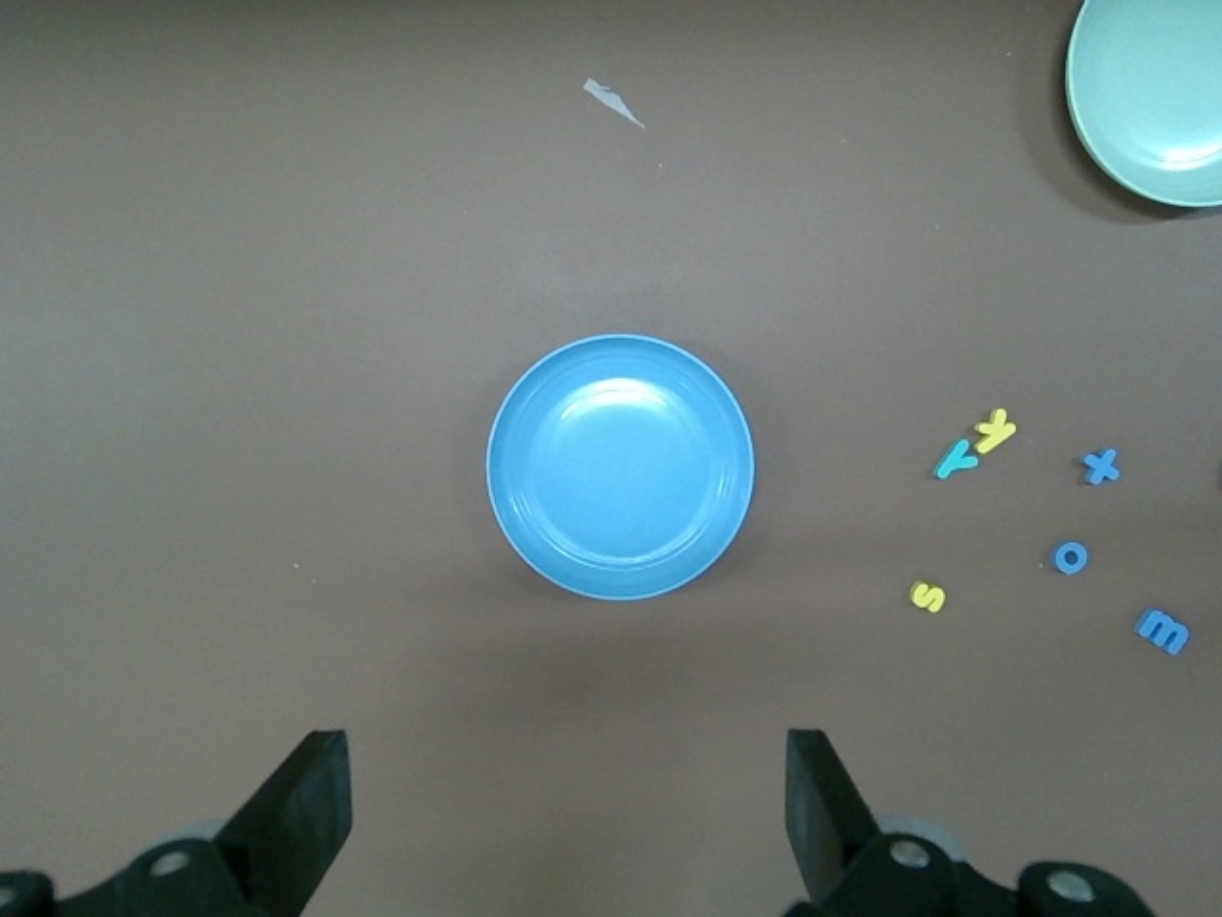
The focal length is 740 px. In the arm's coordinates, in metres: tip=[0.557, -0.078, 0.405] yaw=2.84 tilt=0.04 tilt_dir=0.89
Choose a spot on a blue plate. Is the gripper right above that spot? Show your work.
Blue plate: at (621, 457)
Where the gripper would land: (611, 483)
Error right in the image ≈ 0.008 m
Error up in the image ≈ 0.020 m
Image right, in the arm's axes = (cos(yaw), sin(yaw)) = (cos(2.84), sin(2.84)) = (-0.955, 0.297)
Image up, in the arm's axes = (-sin(yaw), cos(yaw)) = (-0.297, -0.955)
Move = error right × image right + error up × image up = 0.008 × (-0.955, 0.297) + 0.020 × (-0.297, -0.955) = (-0.014, -0.017) m
New position = tip + move = (0.557, -0.078) + (-0.014, -0.017) = (0.543, -0.095) m
Length of the move = √((-0.014)² + (-0.017)²) = 0.022 m
Lined up (within 0.02 m)? 0.022 ≥ 0.02, so no
